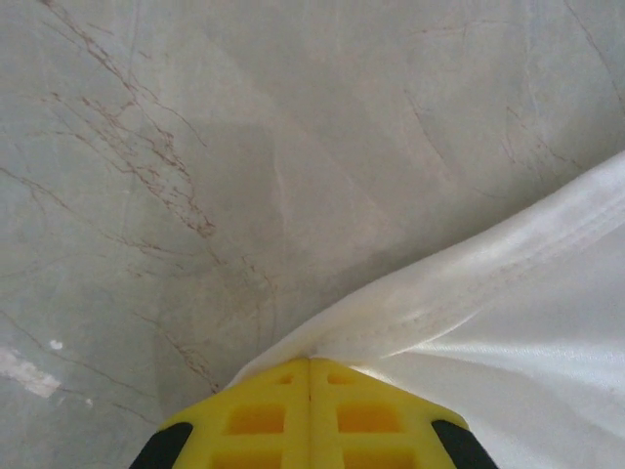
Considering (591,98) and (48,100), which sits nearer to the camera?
(48,100)

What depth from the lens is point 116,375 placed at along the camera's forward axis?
0.082 meters

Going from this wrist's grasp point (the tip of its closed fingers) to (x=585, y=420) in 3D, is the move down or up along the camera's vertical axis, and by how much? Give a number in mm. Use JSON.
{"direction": "down", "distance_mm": 24}

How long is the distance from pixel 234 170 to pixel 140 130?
2.0 centimetres

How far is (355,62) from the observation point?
0.085m

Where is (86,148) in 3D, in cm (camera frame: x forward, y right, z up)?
(7.4, -4.3, 1.7)

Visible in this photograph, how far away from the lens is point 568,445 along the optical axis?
12.1cm

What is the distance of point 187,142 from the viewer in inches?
3.11

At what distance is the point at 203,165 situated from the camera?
80 mm

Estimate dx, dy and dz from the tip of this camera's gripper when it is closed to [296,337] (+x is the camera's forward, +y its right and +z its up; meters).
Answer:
(-0.003, -0.003, 0.011)

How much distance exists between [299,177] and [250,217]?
14 millimetres

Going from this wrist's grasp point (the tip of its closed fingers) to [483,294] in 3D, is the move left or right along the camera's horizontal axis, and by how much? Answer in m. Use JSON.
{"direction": "right", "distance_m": 0.046}

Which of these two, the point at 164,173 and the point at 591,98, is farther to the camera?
the point at 591,98

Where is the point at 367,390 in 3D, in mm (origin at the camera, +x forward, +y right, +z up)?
(74, 12, -30)

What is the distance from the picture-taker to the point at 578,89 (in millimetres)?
101

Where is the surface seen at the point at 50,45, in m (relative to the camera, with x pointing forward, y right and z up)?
(0.070, -0.047, 0.035)

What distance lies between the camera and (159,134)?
77 millimetres

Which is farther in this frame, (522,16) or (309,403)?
(522,16)

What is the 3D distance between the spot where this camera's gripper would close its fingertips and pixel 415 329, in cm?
2.9

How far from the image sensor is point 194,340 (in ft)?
0.281

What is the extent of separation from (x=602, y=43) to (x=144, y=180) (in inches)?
4.75

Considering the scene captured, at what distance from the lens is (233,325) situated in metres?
0.087

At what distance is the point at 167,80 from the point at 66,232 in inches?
1.42

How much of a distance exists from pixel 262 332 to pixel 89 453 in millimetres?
46
